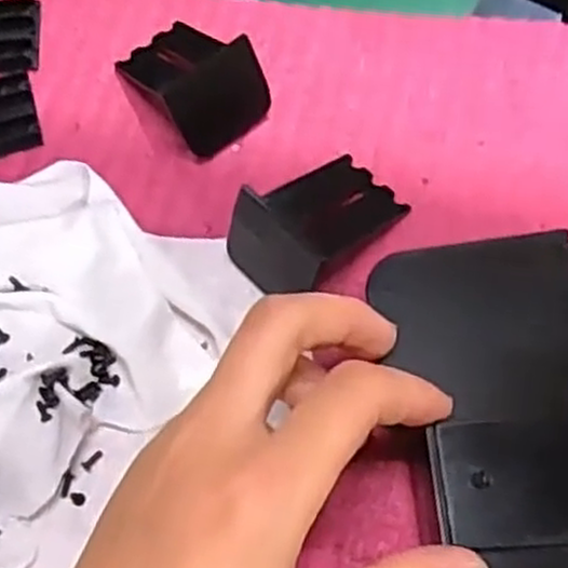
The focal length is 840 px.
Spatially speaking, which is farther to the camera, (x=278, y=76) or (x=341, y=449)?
(x=278, y=76)

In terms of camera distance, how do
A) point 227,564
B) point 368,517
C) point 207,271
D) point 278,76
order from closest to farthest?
1. point 227,564
2. point 368,517
3. point 207,271
4. point 278,76

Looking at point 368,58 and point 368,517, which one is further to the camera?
point 368,58

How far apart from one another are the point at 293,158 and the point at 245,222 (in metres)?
0.048

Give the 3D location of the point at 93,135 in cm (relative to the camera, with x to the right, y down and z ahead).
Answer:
(-7.5, -5.8, 33.3)

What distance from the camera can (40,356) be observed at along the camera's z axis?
29.5 centimetres

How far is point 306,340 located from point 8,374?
116mm

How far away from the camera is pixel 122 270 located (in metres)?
0.292

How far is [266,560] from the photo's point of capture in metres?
0.200

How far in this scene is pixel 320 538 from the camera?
265 millimetres

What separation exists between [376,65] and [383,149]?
1.53 inches

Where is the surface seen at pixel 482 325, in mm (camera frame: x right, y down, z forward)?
(66, 14, 284)

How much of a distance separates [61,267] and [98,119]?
0.070 m

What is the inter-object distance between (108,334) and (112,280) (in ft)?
0.063

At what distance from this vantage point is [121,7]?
357mm

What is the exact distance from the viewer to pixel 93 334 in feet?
0.948

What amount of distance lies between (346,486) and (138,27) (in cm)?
20.6

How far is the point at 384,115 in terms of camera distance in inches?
13.03

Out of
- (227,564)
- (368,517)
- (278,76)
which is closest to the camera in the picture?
(227,564)

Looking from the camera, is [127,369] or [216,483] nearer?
[216,483]

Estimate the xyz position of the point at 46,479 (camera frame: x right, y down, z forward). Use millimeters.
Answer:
(-78, 65, 272)

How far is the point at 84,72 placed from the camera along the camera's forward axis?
0.345 m

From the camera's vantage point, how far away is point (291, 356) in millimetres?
232
